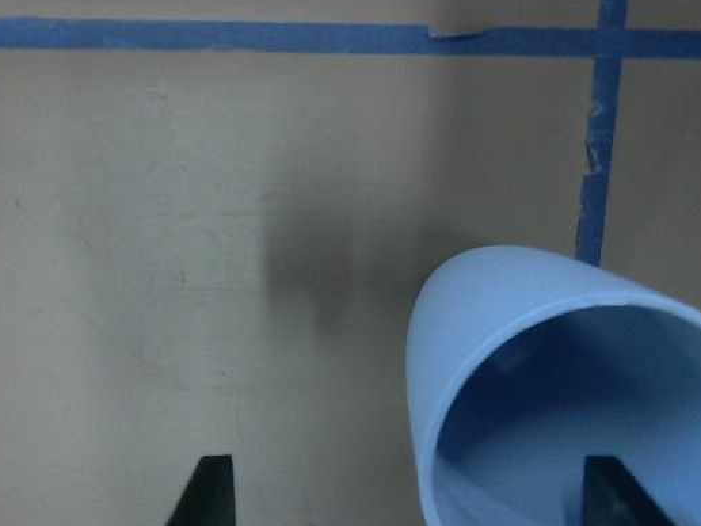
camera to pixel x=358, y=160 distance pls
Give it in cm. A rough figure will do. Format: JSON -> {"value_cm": 22}
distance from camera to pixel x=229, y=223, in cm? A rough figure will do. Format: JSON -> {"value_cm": 23}
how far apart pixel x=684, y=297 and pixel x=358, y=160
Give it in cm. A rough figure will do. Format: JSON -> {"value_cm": 14}
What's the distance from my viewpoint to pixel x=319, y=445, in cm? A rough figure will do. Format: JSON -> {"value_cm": 25}
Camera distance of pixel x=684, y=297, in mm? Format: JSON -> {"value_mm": 243}
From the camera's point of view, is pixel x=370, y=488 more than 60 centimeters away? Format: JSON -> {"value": false}
